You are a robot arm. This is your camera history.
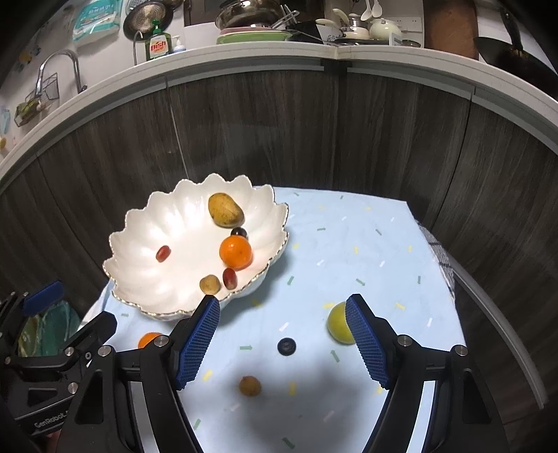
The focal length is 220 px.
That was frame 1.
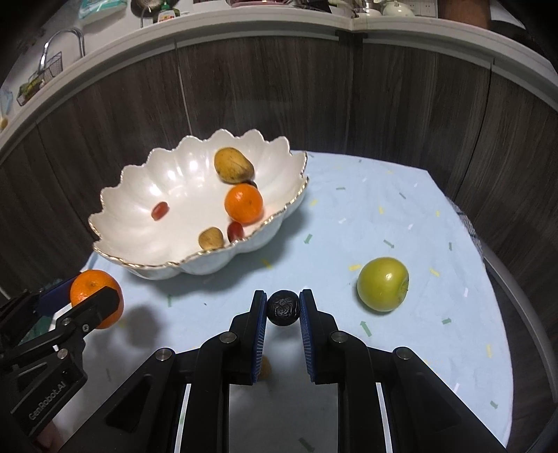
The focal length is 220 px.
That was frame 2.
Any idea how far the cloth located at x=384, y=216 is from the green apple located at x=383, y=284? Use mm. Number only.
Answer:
139
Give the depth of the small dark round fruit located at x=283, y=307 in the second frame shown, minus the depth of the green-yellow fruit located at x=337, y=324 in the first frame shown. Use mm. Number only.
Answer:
-94
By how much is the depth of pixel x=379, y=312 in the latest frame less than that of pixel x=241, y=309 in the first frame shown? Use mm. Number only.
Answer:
84
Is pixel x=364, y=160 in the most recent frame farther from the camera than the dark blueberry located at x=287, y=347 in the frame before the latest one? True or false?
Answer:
true
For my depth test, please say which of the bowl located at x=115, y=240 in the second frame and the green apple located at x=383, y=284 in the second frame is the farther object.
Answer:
bowl
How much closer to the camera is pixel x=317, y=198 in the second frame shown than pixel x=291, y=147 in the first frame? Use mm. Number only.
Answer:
266
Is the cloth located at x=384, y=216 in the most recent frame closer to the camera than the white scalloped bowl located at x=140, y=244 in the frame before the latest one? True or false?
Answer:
true
